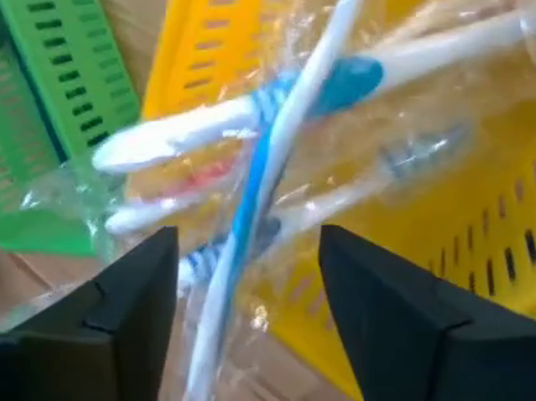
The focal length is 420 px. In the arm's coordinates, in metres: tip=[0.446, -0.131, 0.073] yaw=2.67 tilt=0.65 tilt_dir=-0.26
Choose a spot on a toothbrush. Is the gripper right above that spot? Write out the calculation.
Toothbrush: pixel (273, 150)
Where the gripper would land: (256, 239)
Offset right in the image: about 0.002 m
Offset up in the image: about 0.026 m
Image right, in the arm's axes = (cos(yaw), sin(yaw)) = (cos(2.67), sin(2.67)) = (-0.891, 0.454)
Image up, in the arm's axes = (-sin(yaw), cos(yaw)) = (-0.454, -0.891)
Move = offset right * image right + offset up * image up = 0.002 * (-0.891, 0.454) + 0.026 * (-0.454, -0.891) = (-0.014, -0.022) m
Target = tip + move = (0.446, -0.131) + (-0.014, -0.022) = (0.432, -0.153) m
Length of the move = sqrt((-0.014)^2 + (-0.022)^2) = 0.026 m
Lined up (within 0.02 m)? 0.026 >= 0.02, so no
